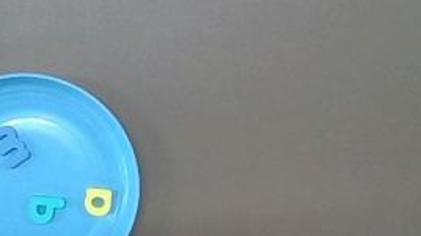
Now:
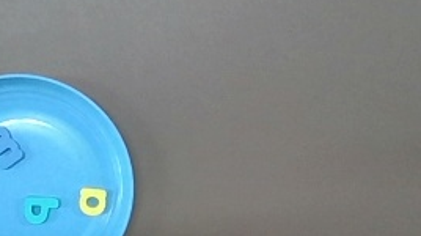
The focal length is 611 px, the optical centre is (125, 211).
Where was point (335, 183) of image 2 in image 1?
[340, 185]
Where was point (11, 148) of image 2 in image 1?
[17, 148]
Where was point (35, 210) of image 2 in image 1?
[40, 209]
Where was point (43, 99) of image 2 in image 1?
[49, 99]
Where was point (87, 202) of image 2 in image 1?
[92, 202]
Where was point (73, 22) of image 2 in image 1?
[80, 22]
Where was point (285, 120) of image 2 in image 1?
[291, 122]
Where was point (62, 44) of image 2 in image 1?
[69, 44]
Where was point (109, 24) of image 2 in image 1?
[116, 24]
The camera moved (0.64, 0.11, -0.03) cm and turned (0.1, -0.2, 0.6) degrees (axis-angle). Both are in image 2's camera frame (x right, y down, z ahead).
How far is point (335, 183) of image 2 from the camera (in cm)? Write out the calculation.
Same point in image 1: (340, 185)
Lens distortion: small
Without the rotation = (340, 185) rotated by (-0.1, 0.2, -0.6) degrees = (342, 184)
Shift in x = 342 − 335 = 7 px, too small to triangulate
Depth by eye ≈ 56.8 cm
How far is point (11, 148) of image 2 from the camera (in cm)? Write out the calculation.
Same point in image 1: (17, 148)
Lens distortion: small
Without the rotation = (17, 148) rotated by (-0.1, 0.2, -0.6) degrees = (19, 150)
Shift in x = 19 − 11 = 8 px, too small to triangulate
Depth by eye ≈ 54.7 cm
